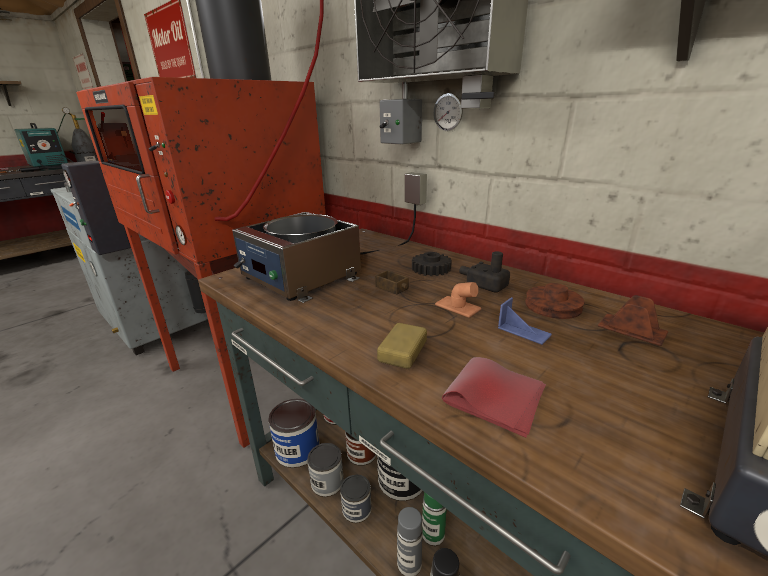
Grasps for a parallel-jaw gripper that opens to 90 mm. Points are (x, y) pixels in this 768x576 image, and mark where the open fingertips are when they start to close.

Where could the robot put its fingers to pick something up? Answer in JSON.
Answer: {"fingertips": [[496, 313], [531, 323]]}

